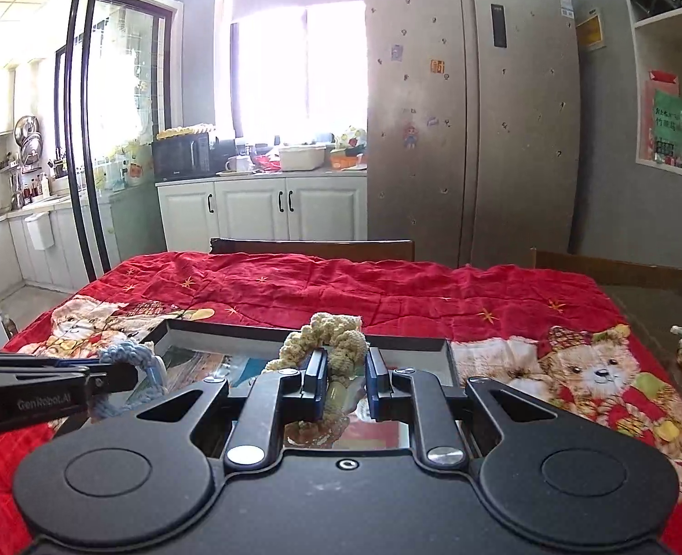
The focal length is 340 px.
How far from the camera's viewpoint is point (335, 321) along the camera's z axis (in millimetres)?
151

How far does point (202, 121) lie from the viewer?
6.792ft

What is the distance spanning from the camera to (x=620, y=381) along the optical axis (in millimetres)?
268

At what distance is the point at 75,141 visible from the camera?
1292 millimetres

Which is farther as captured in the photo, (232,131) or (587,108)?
(232,131)

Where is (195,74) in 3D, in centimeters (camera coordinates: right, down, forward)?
(-103.5, -143.0, 194.0)

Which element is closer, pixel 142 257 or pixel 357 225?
pixel 142 257

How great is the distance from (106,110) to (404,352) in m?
2.23

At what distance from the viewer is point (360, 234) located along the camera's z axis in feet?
5.90

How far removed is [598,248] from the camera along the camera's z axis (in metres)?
1.10

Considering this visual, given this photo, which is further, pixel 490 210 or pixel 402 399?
pixel 490 210

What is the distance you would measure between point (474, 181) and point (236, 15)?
202.0 cm

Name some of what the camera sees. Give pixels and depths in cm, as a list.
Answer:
- fridge (468, 123): 116.6 cm
- cream scrunchie (336, 340): 14.4 cm
- blue scrunchie (132, 354): 18.6 cm
- tray (252, 333): 35.3 cm

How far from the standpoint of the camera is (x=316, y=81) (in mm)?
1939

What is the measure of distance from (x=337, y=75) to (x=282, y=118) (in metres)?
0.47

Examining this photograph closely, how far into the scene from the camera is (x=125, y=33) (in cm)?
150.0

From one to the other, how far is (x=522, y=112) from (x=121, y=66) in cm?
233.6

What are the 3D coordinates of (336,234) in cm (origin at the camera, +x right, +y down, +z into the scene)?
(-2.3, -23.3, 182.4)
